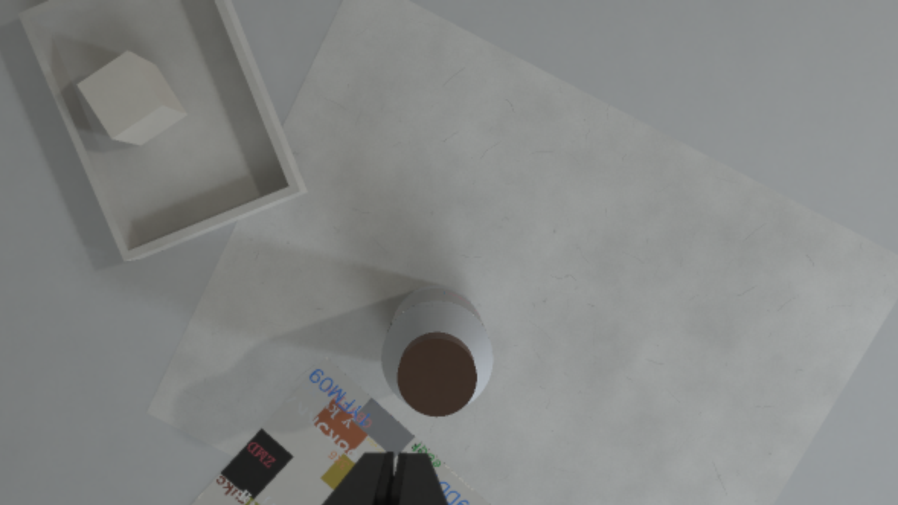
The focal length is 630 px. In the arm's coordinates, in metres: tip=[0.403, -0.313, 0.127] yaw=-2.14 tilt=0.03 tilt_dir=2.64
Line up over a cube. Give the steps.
Cube: pixel (131, 99)
Where the gripper would land: (410, 390)
Offset right in the picture: about -0.134 m
Offset up in the picture: about 0.118 m
Picture right, in the arm's axes = (cos(yaw), sin(yaw)) = (cos(-2.14), sin(-2.14)) = (-0.539, -0.842)
Picture up, in the arm's axes = (-sin(yaw), cos(yaw)) = (0.842, -0.539)
Move = offset right * picture right + offset up * picture up = -0.134 * (-0.539, -0.842) + 0.118 * (0.842, -0.539) = (0.172, 0.049) m
Goal = tip + move = (0.403, -0.313) + (0.172, 0.049) = (0.575, -0.264) m
Length of the move = sqrt(0.172^2 + 0.049^2) = 0.179 m
Already lined up (within 0.02 m)? 0.179 >= 0.02, so no
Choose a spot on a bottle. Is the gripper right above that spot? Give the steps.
Bottle: pixel (436, 351)
Where the gripper would land: (410, 390)
Offset right in the picture: about 0.011 m
Offset up in the picture: about 0.015 m
Picture right, in the arm's axes = (cos(yaw), sin(yaw)) = (cos(-2.14), sin(-2.14)) = (-0.539, -0.842)
Picture up, in the arm's axes = (-sin(yaw), cos(yaw)) = (0.842, -0.539)
Move = offset right * picture right + offset up * picture up = 0.011 * (-0.539, -0.842) + 0.015 * (0.842, -0.539) = (0.007, -0.017) m
Goal = tip + move = (0.403, -0.313) + (0.007, -0.017) = (0.410, -0.330) m
Length of the move = sqrt(0.007^2 + (-0.017)^2) = 0.018 m
Lined up (within 0.02 m)? 0.018 < 0.02, so yes
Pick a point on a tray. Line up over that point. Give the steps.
Tray: pixel (192, 150)
Where the gripper would land: (410, 390)
Offset right in the picture: about -0.117 m
Offset up in the picture: about 0.098 m
Picture right, in the arm's axes = (cos(yaw), sin(yaw)) = (cos(-2.14), sin(-2.14)) = (-0.539, -0.842)
Picture up, in the arm's axes = (-sin(yaw), cos(yaw)) = (0.842, -0.539)
Move = offset right * picture right + offset up * picture up = -0.117 * (-0.539, -0.842) + 0.098 * (0.842, -0.539) = (0.146, 0.046) m
Goal = tip + move = (0.403, -0.313) + (0.146, 0.046) = (0.549, -0.267) m
Length of the move = sqrt(0.146^2 + 0.046^2) = 0.153 m
Already lined up (within 0.02 m)? 0.153 >= 0.02, so no
